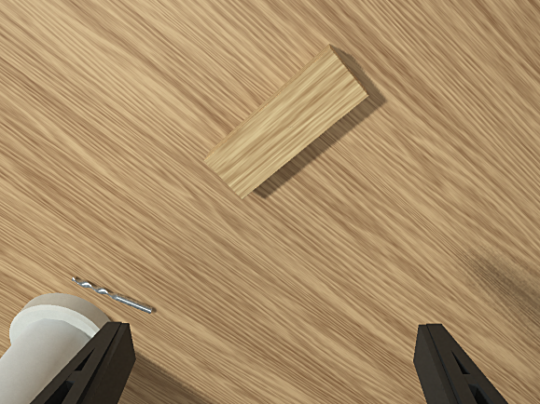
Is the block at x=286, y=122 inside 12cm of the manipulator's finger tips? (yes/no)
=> no
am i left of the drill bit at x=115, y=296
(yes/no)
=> no
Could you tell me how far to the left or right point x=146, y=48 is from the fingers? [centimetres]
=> My estimate is 9.1cm to the left.
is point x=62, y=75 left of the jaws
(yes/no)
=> yes
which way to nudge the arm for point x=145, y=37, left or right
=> Left.
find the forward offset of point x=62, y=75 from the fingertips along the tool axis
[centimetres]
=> I'd say 23.4cm.
